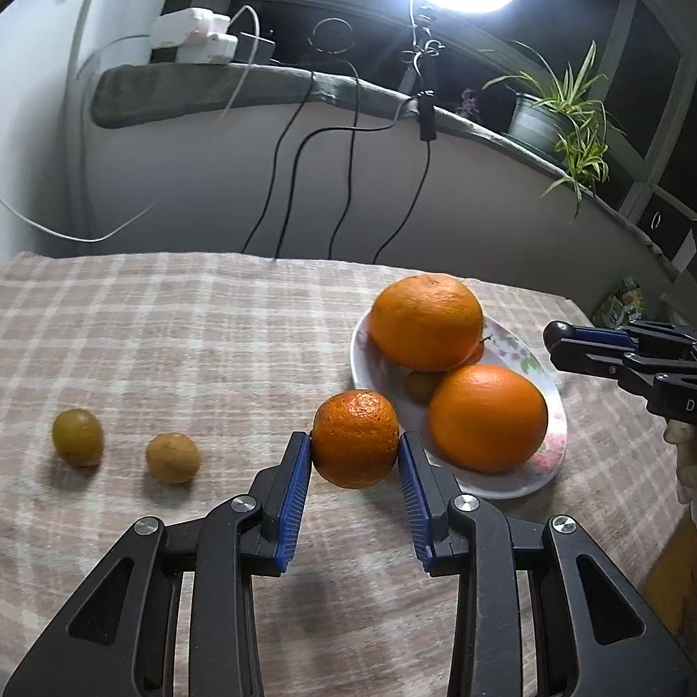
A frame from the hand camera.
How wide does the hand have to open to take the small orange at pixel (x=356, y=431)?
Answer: about 31 mm
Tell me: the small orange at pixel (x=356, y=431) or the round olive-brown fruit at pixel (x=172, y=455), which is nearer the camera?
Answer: the small orange
